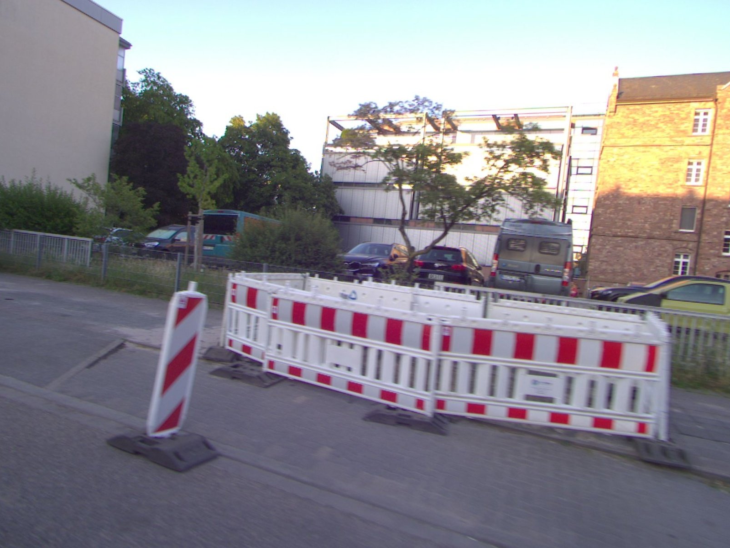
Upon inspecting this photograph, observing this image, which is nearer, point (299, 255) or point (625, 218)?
point (299, 255)

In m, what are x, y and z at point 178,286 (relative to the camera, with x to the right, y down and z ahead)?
(-4.63, 0.29, 11.12)

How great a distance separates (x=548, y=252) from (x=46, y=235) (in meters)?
15.3

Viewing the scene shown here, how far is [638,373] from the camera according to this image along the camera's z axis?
423 centimetres

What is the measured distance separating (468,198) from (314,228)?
4300 mm

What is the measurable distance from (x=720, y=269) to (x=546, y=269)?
34.4m

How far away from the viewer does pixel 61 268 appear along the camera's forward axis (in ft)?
42.1

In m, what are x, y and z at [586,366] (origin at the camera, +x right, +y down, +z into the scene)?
(2.10, 0.85, 4.29)

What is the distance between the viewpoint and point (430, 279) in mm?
13771

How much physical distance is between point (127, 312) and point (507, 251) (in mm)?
9416

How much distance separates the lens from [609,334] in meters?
6.36

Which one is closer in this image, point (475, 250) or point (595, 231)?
point (595, 231)

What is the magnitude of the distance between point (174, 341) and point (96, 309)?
313 centimetres

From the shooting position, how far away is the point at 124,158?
124ft

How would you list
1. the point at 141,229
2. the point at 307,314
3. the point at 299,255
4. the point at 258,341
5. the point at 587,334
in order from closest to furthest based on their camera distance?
the point at 307,314 < the point at 587,334 < the point at 258,341 < the point at 299,255 < the point at 141,229

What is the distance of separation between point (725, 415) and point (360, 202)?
45.9 m

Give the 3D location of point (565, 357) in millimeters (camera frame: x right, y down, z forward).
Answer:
(1916, 769, 4300)

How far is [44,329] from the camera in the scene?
6.74 metres

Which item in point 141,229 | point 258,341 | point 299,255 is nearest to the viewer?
point 258,341

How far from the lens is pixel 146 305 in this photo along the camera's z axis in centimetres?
1014

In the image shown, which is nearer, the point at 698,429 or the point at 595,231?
the point at 698,429

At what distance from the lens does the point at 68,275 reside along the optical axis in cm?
1241

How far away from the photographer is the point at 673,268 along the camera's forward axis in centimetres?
3862
